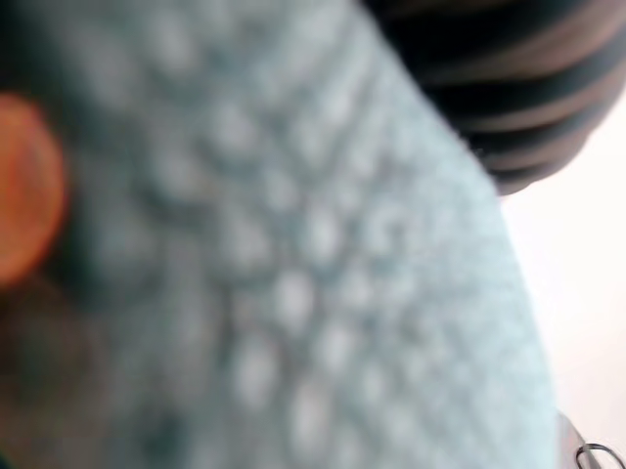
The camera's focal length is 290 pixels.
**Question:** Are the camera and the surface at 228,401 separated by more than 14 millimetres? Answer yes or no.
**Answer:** Yes

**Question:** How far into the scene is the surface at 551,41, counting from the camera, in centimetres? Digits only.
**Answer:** 7.7

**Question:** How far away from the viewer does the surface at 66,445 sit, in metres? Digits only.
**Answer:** 0.030

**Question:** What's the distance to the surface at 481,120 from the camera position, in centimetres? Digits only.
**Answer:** 6.2

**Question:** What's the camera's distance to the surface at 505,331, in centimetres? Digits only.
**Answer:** 5.1

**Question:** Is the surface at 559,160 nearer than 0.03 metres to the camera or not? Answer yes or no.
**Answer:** No

